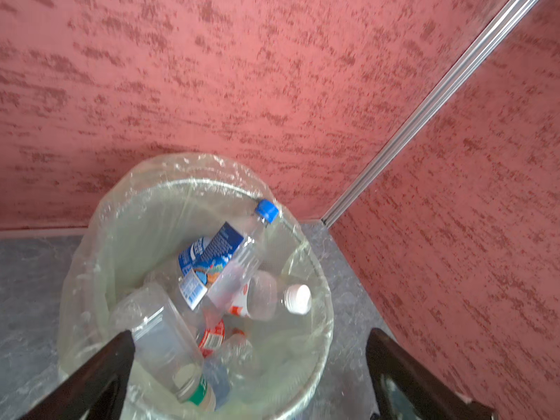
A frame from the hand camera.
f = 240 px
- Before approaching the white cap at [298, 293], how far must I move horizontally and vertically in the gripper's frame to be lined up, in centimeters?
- The in-plane displacement from the gripper axis to the white cap at [298, 293] amounts to 6.2 centimetres to the right and 13.0 centimetres down.
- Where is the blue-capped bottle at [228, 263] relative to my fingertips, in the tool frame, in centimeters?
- Move the gripper 2.4 centimetres to the left, 10.4 centimetres down and 17.7 centimetres forward.
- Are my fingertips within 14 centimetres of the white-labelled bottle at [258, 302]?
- no
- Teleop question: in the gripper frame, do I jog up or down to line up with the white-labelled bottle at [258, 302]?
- It's down.
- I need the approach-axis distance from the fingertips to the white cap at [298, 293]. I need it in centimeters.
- 15.4 centimetres in the pointing direction.
